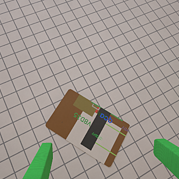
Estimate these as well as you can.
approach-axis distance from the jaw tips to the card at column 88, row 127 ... 0.056 m
